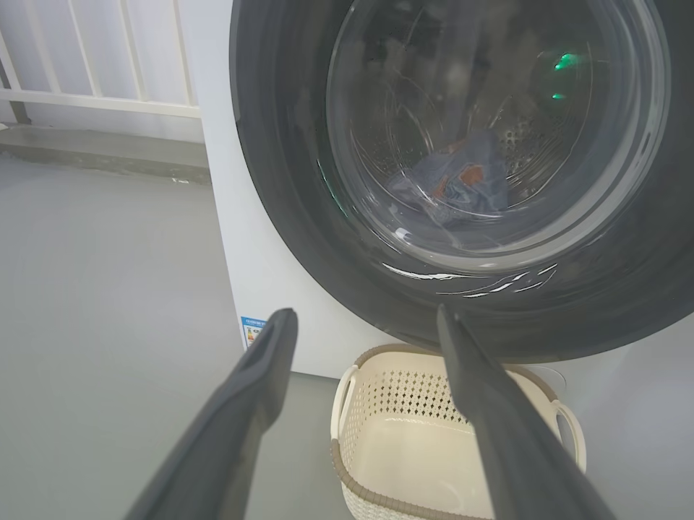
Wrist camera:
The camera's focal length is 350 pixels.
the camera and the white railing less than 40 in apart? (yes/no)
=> No
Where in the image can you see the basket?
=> x=378, y=404
